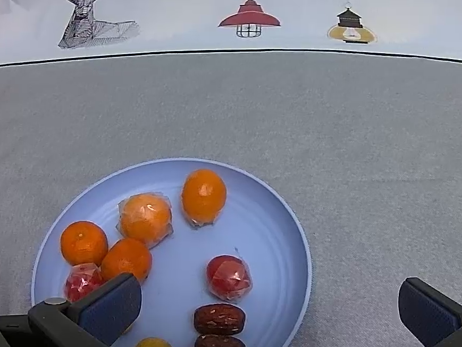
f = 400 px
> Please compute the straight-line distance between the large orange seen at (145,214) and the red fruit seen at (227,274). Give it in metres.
roughly 0.075 metres
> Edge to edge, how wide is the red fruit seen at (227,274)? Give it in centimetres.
2.8 centimetres
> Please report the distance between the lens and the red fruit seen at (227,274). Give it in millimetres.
Close to 252 millimetres.
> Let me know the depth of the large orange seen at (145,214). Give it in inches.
Estimated at 10.7 inches.
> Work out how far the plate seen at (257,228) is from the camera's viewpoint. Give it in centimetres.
About 29.8 centimetres from the camera.
